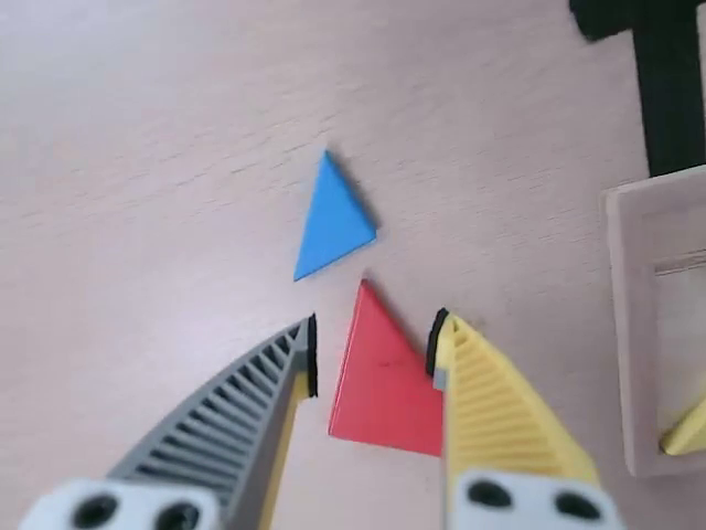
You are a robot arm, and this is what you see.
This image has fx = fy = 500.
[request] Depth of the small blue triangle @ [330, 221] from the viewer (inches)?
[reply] 6.9 inches.
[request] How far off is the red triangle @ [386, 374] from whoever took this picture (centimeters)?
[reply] 19.3 centimeters.
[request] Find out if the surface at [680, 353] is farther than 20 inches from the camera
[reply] No.
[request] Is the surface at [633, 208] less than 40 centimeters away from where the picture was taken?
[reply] Yes.
